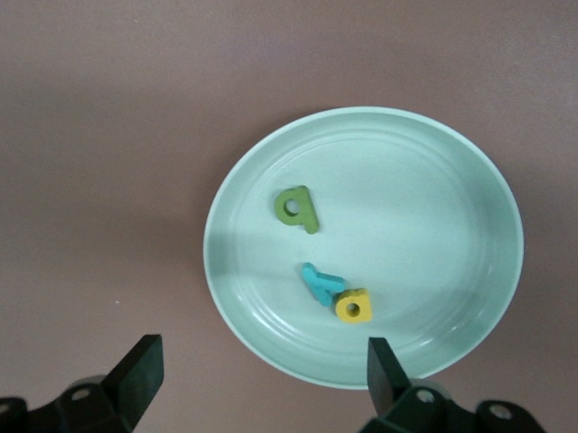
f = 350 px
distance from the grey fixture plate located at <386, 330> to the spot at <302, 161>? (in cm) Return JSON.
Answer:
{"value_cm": null}
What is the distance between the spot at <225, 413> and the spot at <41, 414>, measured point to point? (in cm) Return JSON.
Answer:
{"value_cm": 23.7}
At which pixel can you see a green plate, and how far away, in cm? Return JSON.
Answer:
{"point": [425, 208], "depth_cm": 22.3}
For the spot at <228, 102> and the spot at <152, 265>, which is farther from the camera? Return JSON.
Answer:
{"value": "spot at <152, 265>"}
